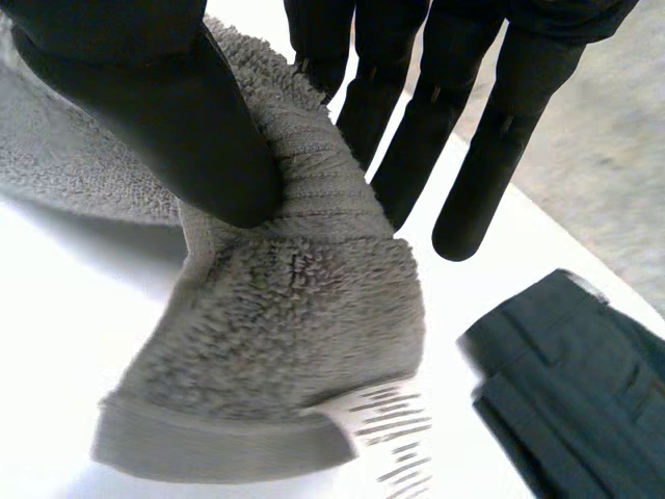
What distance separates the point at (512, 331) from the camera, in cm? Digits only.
29.9
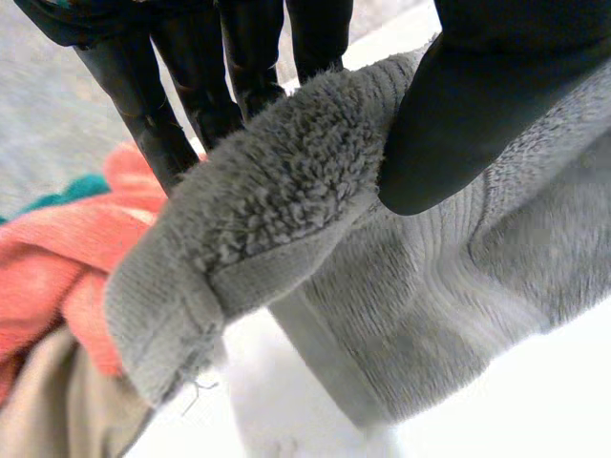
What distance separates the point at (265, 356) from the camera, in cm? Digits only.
24.1
